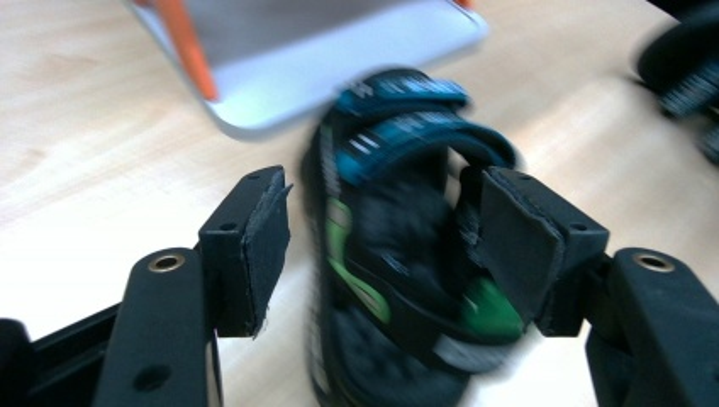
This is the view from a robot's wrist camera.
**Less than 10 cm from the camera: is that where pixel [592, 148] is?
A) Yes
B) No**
B)

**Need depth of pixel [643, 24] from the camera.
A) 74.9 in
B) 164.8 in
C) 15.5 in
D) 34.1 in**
C)

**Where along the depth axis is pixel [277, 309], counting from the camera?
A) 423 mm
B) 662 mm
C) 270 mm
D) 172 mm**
D)

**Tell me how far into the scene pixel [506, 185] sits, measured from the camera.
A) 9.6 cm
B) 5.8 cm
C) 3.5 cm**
A)

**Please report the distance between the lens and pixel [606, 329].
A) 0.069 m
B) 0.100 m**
A)

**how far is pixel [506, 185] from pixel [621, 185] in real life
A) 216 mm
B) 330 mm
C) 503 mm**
A)

